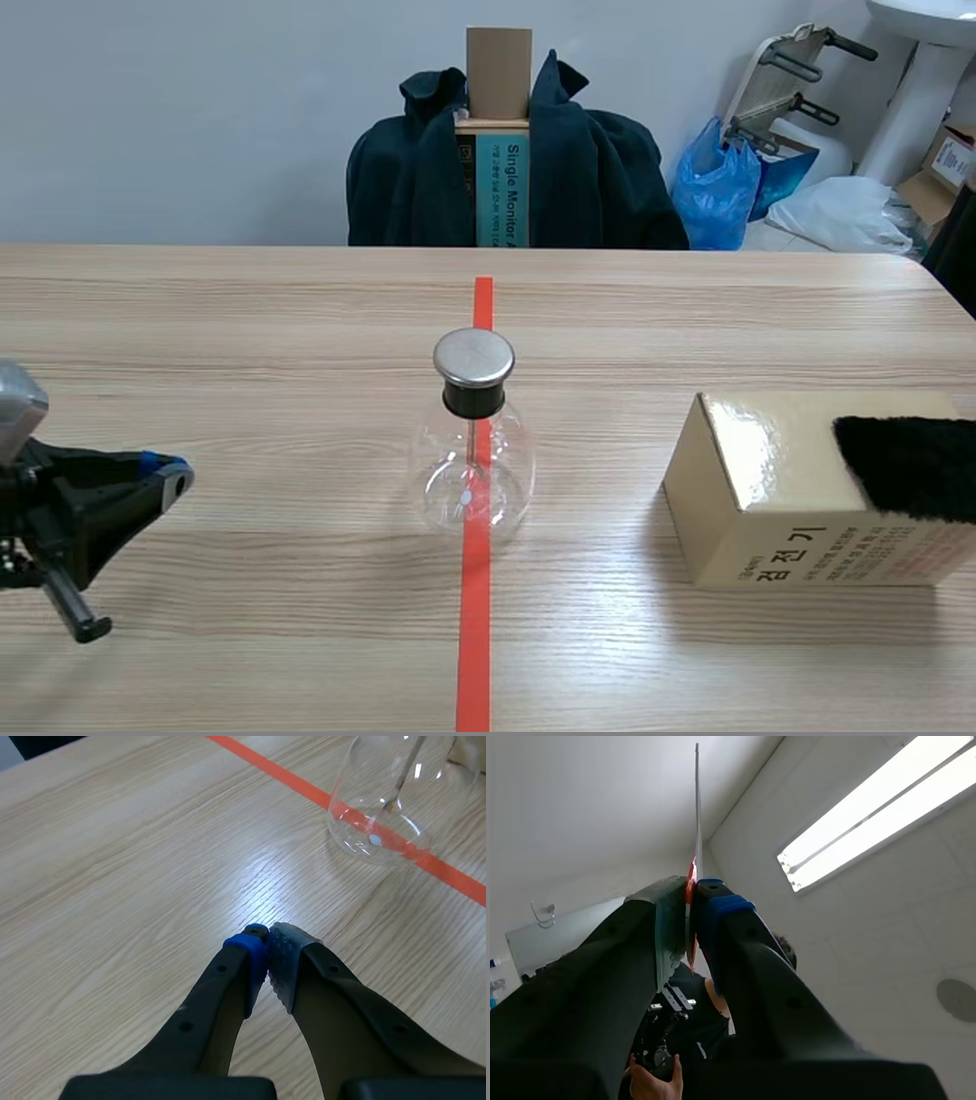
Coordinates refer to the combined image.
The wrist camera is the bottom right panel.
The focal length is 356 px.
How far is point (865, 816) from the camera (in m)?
1.465
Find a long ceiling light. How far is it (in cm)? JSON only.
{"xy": [883, 801], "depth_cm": 137.8}
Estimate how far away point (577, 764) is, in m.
1.346
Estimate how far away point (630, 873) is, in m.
2.486
